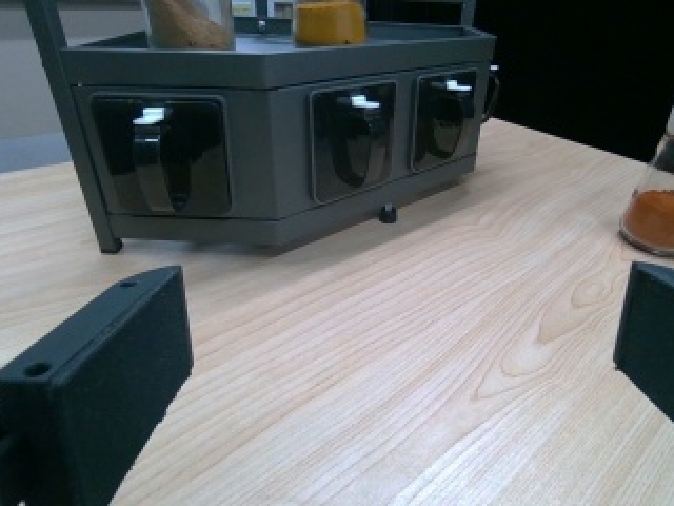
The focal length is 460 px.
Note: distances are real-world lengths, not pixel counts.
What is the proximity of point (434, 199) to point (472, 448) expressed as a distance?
1.147ft

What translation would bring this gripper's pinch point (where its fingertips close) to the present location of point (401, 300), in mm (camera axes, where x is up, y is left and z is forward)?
(-30, -38, 253)

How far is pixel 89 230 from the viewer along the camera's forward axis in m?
0.45

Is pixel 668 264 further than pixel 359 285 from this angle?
Yes

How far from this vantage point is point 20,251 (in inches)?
16.08

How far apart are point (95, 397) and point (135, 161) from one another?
286 mm

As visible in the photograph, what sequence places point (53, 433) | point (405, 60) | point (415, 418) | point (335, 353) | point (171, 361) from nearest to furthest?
1. point (53, 433)
2. point (171, 361)
3. point (415, 418)
4. point (335, 353)
5. point (405, 60)

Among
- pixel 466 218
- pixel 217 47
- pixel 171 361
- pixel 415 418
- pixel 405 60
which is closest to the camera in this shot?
pixel 171 361

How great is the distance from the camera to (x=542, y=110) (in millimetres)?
1099

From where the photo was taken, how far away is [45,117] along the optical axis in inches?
57.96

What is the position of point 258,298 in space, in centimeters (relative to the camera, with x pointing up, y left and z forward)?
(-3.5, 6.1, 36.1)

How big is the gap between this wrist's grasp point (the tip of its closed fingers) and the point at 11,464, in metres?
0.08

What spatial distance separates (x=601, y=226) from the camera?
0.50 metres

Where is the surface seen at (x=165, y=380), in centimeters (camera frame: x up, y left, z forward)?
(-2.4, 3.2, 8.8)

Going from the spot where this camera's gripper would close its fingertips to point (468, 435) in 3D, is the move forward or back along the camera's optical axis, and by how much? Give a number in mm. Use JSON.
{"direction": "forward", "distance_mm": 142}

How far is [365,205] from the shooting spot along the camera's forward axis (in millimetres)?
445

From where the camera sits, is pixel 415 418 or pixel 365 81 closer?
pixel 415 418

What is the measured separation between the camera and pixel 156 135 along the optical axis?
1.032ft

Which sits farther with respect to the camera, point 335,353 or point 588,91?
point 588,91

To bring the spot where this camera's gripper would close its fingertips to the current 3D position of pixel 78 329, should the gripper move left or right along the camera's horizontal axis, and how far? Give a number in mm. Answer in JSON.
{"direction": "left", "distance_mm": 54}

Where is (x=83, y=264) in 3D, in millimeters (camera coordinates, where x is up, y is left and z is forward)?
(-10, 214, 394)

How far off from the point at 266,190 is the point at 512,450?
24.8 cm

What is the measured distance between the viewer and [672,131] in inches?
15.67

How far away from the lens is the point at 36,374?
0.206ft

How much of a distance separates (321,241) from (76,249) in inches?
8.60

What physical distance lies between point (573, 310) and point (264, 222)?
26.1 cm
